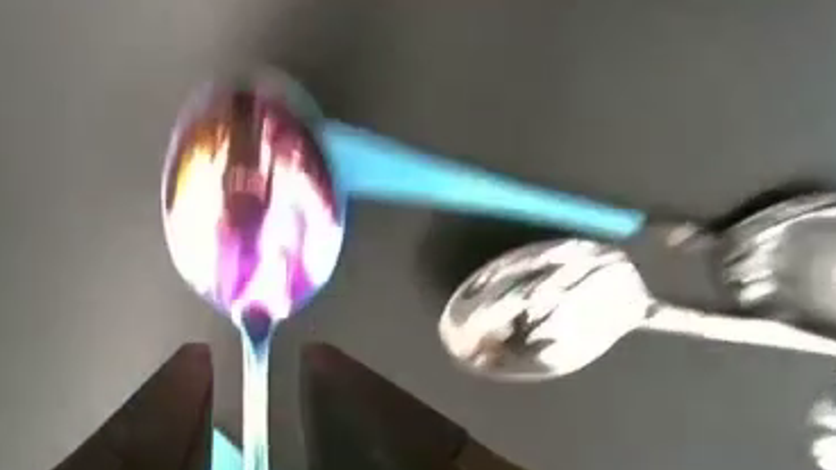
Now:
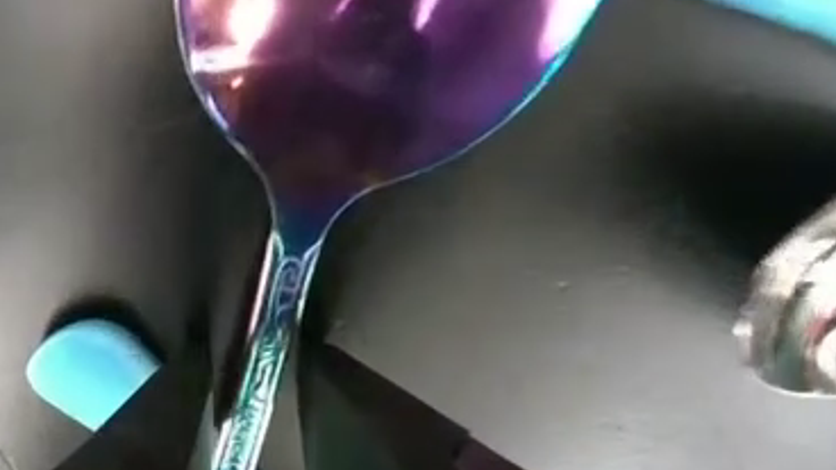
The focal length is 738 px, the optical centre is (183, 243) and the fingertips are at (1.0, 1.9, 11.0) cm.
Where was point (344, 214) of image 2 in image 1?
[275, 325]
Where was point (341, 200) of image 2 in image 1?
[272, 319]
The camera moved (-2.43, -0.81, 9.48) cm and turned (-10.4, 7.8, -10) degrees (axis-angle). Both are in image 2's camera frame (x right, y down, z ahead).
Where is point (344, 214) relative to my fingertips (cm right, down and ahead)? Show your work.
Match in image 1: (275, 325)
Lens distortion: small
Without the rotation = (275, 325) rotated by (10.4, -7.8, 10) degrees = (170, 197)
Parallax in x = 170 - 344 = -174 px
Pixels from centre = 170 - 183 = -13 px
Depth = (focal length · move right - pixels from centre · move ahead) / parallax = (738 · (-2.43) - (-13) · 9.48) / (-174) = (-1793.34 - (-123.24)) / (-174) = -1670.1 / (-174) = 9.6 cm
Right of the camera = (x - centre x) · depth / focal length = (344 - 183) · 9.6 / 738 = 2.1 cm
Down from the camera = (y - centre y) · depth / focal length = (214 - 243) · 9.6 / 738 = -0.4 cm
Offset = (right, down, depth) - fingertips = (2.1, -0.4, 9.6) - (1.0, 1.9, 11.0) = (1.1, -2.3, -1.4) cm
Between the fingers? no
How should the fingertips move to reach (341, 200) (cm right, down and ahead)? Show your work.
Match in image 1: (272, 319)
Lens distortion: small
Without the rotation = (272, 319) rotated by (10.4, -7.8, 10) degrees = (168, 191)
Parallax in x = 168 - 341 = -173 px
Pixels from centre = 168 - 183 = -15 px
Depth = (focal length · move right - pixels from centre · move ahead) / parallax = (738 · (-2.43) - (-15) · 9.48) / (-173) = (-1793.34 - (-142.2)) / (-173) = -1651.14 / (-173) = 9.5 cm
Right of the camera = (x - centre x) · depth / focal length = (341 - 183) · 9.5 / 738 = 2.0 cm
Down from the camera = (y - centre y) · depth / focal length = (200 - 243) · 9.5 / 738 = -0.6 cm
Offset = (right, down, depth) - fingertips = (2.0, -0.6, 9.5) - (1.0, 1.9, 11.0) = (1.0, -2.5, -1.5) cm
Between the fingers? no
